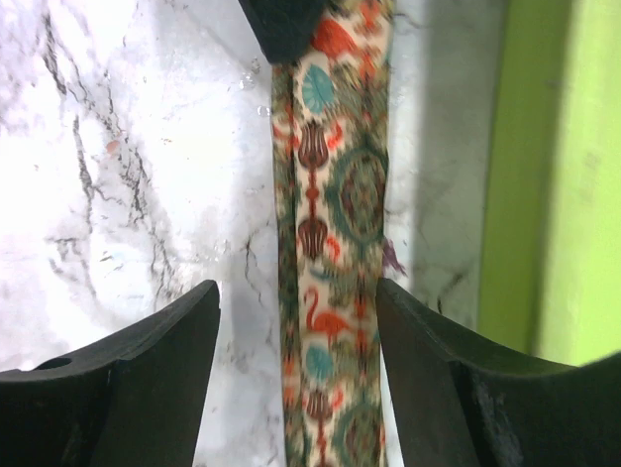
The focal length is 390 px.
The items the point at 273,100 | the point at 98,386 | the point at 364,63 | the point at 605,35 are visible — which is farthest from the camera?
the point at 273,100

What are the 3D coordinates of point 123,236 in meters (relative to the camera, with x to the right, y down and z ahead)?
(-0.081, 0.001, 0.167)

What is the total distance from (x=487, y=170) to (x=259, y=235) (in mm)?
105

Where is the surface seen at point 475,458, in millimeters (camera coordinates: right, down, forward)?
(28, 38, 64)

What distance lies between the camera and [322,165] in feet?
0.465

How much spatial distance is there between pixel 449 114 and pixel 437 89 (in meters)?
0.012

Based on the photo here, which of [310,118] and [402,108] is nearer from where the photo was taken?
[310,118]

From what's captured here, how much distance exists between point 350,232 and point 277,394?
0.287ft

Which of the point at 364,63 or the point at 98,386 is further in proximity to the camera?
the point at 364,63

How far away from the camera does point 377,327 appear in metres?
0.151

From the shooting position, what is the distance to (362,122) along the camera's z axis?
139 millimetres

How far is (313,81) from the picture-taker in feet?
0.446

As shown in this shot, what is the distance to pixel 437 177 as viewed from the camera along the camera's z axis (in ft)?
0.559

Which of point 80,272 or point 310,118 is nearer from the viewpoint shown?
point 310,118

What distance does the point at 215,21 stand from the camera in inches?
6.25

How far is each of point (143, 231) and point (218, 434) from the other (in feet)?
0.328

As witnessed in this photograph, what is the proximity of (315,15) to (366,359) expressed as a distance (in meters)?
0.122

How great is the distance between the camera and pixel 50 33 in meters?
0.156

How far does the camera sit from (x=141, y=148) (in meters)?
0.163

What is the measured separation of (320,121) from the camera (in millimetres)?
139

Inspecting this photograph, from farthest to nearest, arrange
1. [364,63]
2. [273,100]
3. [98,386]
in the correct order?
1. [273,100]
2. [364,63]
3. [98,386]

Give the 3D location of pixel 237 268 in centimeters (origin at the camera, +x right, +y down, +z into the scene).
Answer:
(-3.2, 1.5, 17.1)

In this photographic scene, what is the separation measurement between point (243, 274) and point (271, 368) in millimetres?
46
